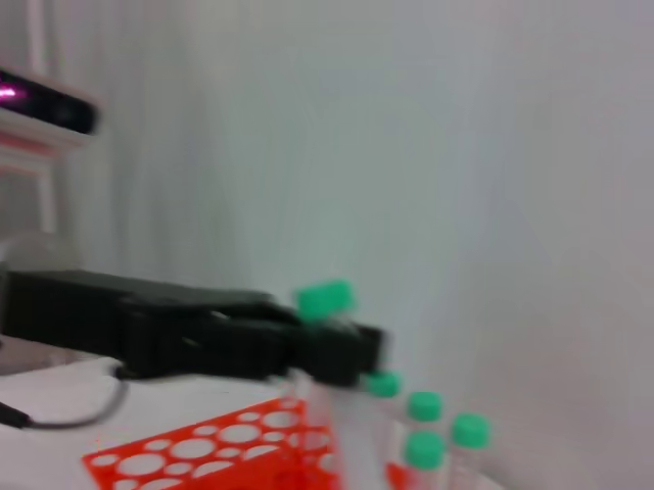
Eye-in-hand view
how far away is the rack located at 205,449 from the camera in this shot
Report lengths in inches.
17.5 in
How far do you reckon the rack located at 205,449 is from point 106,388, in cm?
23.0 cm
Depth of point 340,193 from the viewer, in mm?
632 mm
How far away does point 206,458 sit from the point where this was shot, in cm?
43.3 cm
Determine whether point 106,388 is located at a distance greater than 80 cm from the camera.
nope
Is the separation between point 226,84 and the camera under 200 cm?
yep
